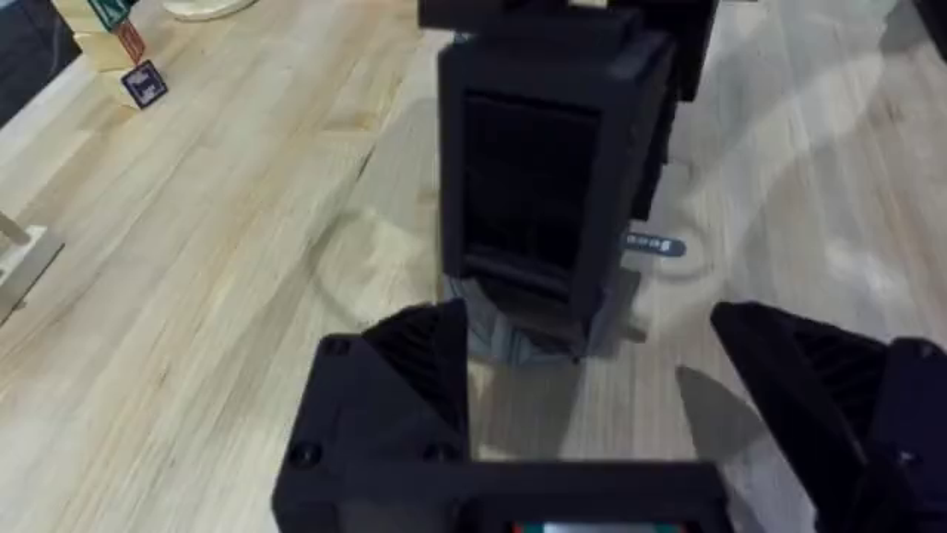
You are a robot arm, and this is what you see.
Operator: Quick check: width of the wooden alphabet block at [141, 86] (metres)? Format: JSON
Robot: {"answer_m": 0.039}
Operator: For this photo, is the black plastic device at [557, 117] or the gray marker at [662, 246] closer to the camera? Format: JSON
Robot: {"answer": "black plastic device"}
